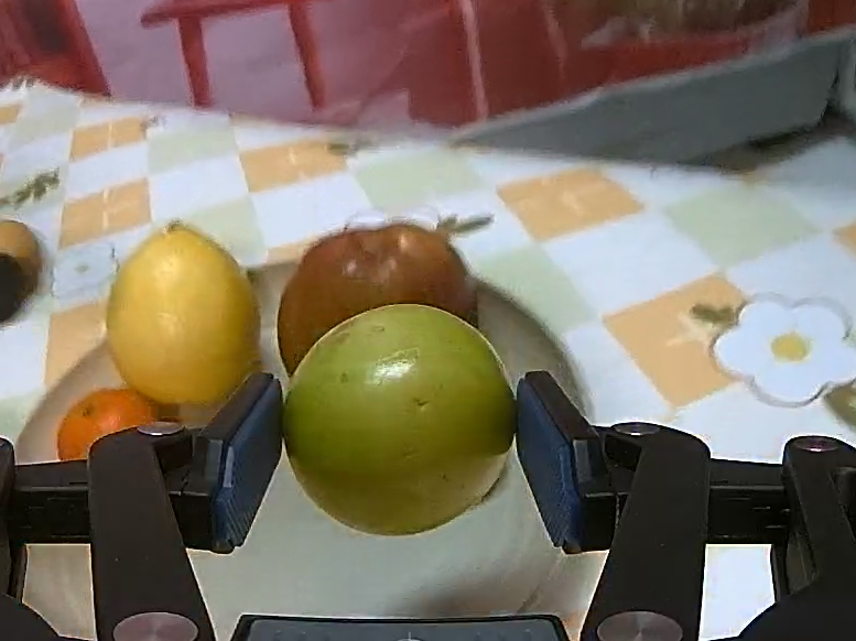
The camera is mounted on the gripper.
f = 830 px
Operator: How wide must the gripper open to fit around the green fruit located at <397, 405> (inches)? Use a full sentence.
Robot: Edge to edge, the green fruit located at <397, 405> spans 1.6 inches.
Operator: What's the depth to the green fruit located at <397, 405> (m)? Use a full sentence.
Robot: The green fruit located at <397, 405> sits 0.130 metres from the camera.
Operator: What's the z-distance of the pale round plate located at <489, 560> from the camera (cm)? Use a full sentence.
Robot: The z-distance from the camera to the pale round plate located at <489, 560> is 21.8 centimetres.
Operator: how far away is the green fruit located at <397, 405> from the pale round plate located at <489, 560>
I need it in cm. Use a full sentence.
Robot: The actual distance between the pale round plate located at <489, 560> and the green fruit located at <397, 405> is close to 11.5 centimetres.
